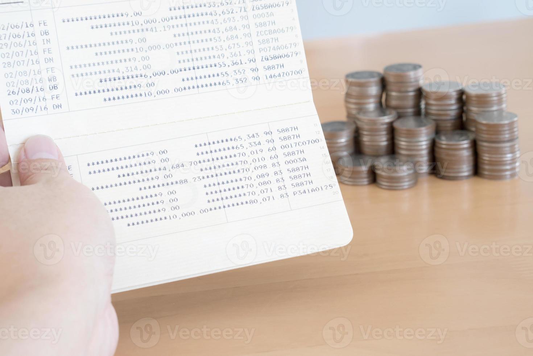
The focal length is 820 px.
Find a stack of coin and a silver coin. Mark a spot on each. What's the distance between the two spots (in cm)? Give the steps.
Stack of coin: at (498, 145), depth ≈ 44.6 cm
Silver coin: at (442, 89), depth ≈ 47.3 cm
Difference in the image plane ≈ 4.1 cm
Depth difference = 47.3 - 44.6 = 2.7 cm
Total distance = √(difference in the image plane² + depth difference²) = √(4.1² + 2.7²) = 4.9 cm
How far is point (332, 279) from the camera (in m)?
0.367
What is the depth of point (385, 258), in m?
0.378
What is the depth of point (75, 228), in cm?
30.4
